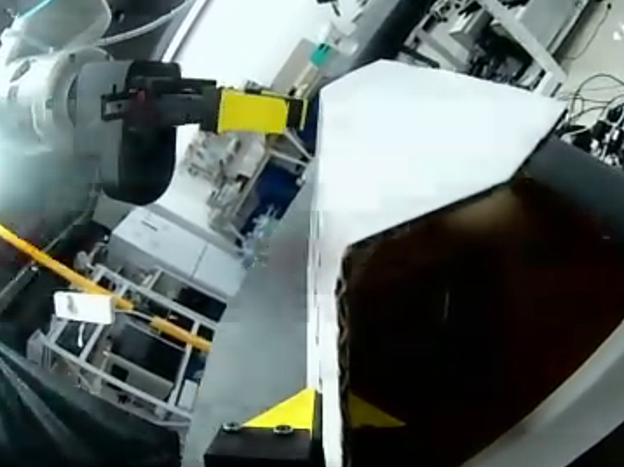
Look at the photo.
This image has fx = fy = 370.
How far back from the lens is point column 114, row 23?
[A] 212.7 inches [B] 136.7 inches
[B]
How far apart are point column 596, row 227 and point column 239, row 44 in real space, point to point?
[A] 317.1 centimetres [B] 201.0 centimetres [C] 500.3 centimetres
[C]
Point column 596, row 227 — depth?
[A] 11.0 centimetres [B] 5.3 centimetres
[A]
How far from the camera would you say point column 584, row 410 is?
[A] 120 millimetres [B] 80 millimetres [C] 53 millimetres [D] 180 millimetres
[B]
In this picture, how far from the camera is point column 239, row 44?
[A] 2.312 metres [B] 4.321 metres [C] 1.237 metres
[B]
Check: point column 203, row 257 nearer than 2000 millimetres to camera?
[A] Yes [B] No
[B]
